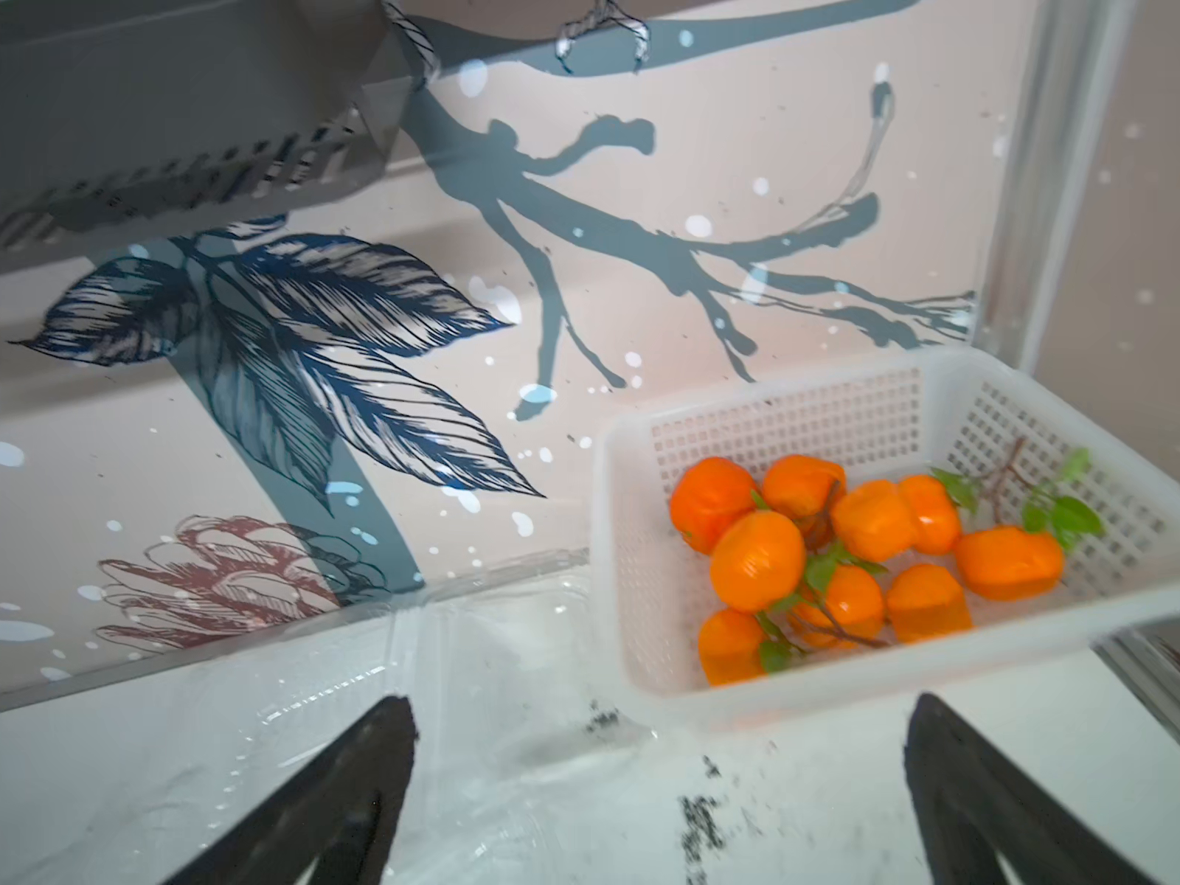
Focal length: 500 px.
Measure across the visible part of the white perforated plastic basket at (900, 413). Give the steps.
Physical size ≈ 35.3 cm
Opposite edges: (594, 577), (1160, 471)
Size in the image = √((1160 − 594)² + (577 − 471)²) = 576 px
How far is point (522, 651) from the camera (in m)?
0.408
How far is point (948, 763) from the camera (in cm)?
8.1
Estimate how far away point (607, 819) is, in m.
0.306
